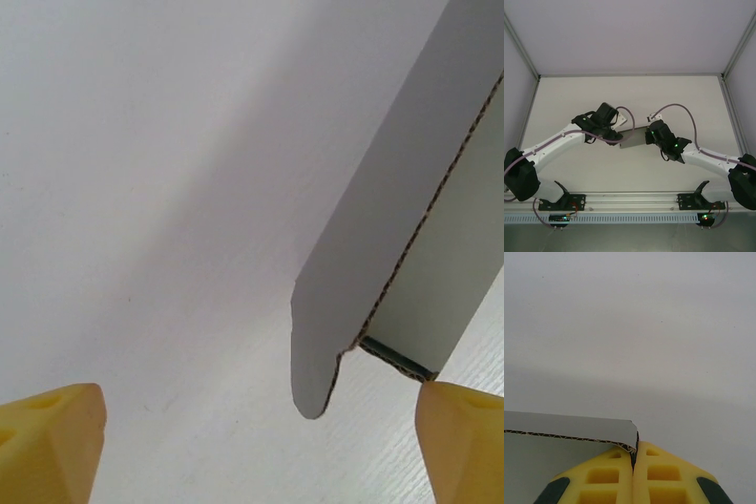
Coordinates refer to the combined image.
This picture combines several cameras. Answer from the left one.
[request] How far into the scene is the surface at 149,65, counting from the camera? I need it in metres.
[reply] 0.248 metres.
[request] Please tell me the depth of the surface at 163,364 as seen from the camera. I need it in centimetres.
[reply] 23.6 centimetres.
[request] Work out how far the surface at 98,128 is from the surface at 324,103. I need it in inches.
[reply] 5.4 inches.
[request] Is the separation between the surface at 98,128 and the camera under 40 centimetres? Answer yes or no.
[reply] Yes.
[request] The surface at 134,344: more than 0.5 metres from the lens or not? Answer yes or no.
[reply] No.
